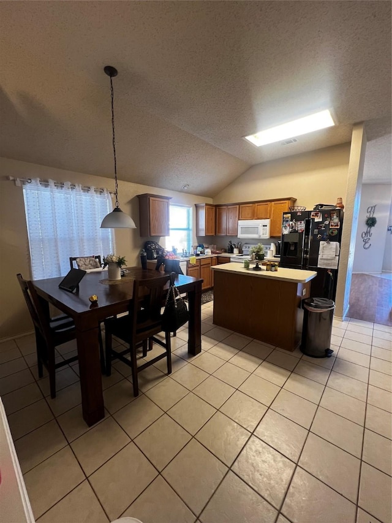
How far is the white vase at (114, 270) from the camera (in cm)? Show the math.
Edges: (114, 263), (114, 280)
Physical span ~ 21.0 cm
Span in the image = 280 - 263 = 17 px
Focal length ~ 210 px
Distance = focal length * physical span / span in the image = 210 * 21.0 / 17 = 259.4 cm
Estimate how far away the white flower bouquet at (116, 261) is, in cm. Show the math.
Edges: (102, 260), (126, 262)
Physical span ~ 27.9 cm
Span in the image = sqrt((126 - 102)**2 + (262 - 260)**2) = 24 px
Distance = focal length * physical span / span in the image = 210 * 27.9 / 24 = 244.1 cm
